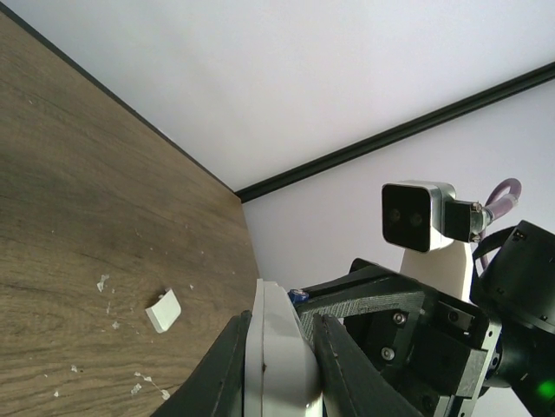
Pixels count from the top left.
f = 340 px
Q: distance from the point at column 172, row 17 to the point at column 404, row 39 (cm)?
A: approx. 40.9 centimetres
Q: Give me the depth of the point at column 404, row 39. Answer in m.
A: approx. 0.616 metres
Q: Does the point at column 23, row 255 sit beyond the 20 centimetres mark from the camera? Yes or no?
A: yes
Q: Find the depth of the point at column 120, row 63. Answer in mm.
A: approx. 503 millimetres
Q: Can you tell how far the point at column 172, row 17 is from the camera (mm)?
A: approx. 461 millimetres
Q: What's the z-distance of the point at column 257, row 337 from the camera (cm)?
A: approx. 7.6 centimetres
